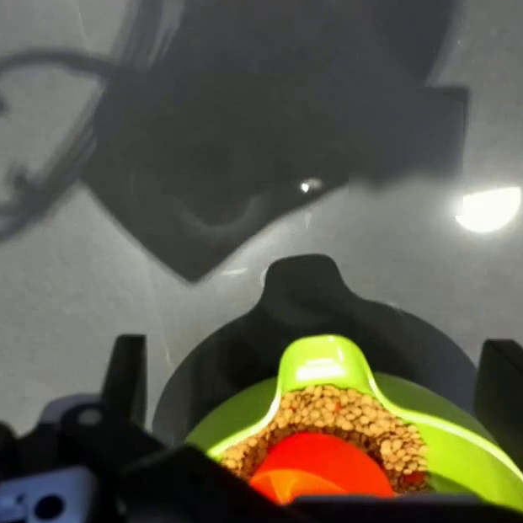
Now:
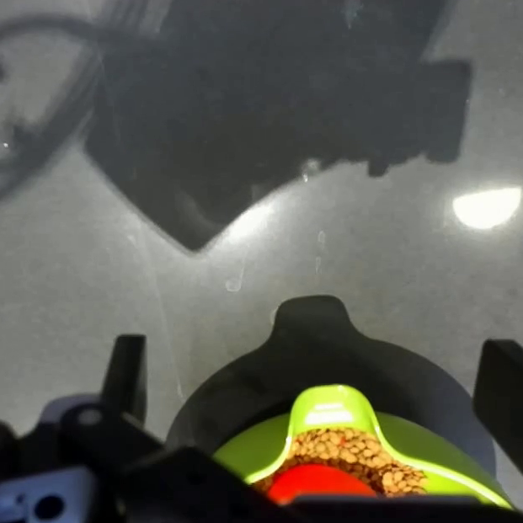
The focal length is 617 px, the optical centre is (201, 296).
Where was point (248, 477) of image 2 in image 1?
[235, 442]
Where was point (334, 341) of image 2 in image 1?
[327, 300]
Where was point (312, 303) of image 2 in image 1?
[303, 263]
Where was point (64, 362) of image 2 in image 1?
[47, 331]
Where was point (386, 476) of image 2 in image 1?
[384, 444]
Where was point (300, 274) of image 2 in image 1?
[290, 232]
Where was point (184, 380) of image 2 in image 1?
[172, 347]
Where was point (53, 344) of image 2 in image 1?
[36, 312]
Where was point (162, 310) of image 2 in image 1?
[148, 273]
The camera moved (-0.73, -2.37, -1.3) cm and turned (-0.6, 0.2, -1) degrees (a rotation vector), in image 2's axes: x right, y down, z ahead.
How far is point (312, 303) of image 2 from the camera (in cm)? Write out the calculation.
Match in image 1: (303, 263)
Lens distortion: small
Without the rotation = (303, 263) rotated by (0.6, -0.2, 1) degrees = (301, 258)
Disparity in y = 258 - 303 = -45 px
Pixels from centre = 258 - 296 = -38 px
Depth = (focal length · move down - pixels from centre · move ahead) / disparity = (617 · (-2.37) - (-38) · (-1.3)) / (-45) = (-1462.29 - 49.4) / (-45) = -1511.69 / (-45) = 33.6 cm
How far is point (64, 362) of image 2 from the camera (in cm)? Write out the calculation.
Match in image 1: (47, 331)
Lens distortion: small
Without the rotation = (47, 331) rotated by (0.6, -0.2, 1) degrees = (44, 322)
Disparity in y = 322 - 362 = -40 px
Pixels from centre = 322 - 296 = 26 px
Depth = (focal length · move down - pixels from centre · move ahead) / disparity = (617 · (-2.37) - 26 · (-1.3)) / (-40) = (-1462.29 - (-33.8)) / (-40) = -1428.49 / (-40) = 35.7 cm
